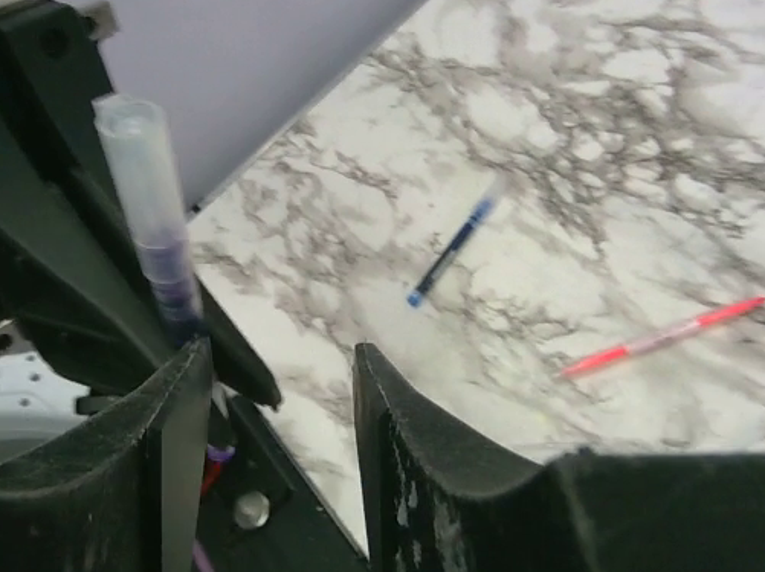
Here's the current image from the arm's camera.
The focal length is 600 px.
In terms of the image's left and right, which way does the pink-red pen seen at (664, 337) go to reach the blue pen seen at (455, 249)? Left
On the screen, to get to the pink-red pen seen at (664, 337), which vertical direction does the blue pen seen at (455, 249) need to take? Down
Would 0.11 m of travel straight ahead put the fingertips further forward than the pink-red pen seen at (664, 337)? Nope
